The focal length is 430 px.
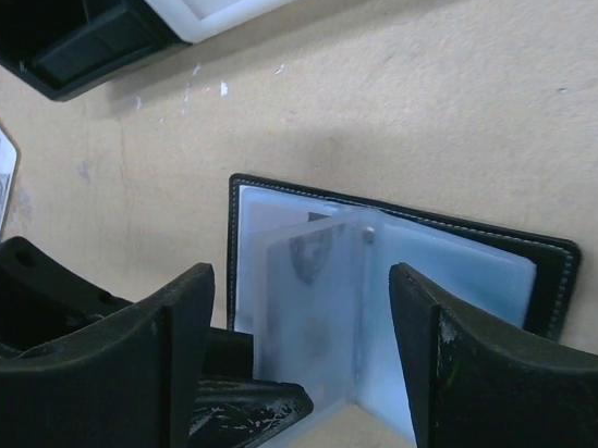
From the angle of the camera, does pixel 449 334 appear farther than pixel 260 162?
No

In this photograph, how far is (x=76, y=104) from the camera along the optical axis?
299mm

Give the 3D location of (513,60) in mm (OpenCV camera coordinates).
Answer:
(74, -57, 146)

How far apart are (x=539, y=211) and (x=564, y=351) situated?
3.55 inches

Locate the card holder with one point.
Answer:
[461, 276]

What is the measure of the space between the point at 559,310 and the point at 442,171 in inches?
2.59

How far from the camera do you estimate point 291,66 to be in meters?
0.196

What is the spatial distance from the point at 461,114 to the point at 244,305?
14.8 centimetres

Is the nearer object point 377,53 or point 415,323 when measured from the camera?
point 415,323

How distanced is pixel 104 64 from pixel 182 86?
0.132 ft

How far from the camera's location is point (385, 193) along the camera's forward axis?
0.600ft

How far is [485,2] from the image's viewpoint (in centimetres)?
14.7

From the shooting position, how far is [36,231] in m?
0.375

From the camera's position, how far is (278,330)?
0.168m

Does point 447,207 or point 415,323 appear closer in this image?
point 415,323

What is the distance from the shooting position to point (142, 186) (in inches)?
10.89

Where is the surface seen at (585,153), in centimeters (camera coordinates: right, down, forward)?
(9.5, -2.3, 13.9)

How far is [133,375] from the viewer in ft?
0.261
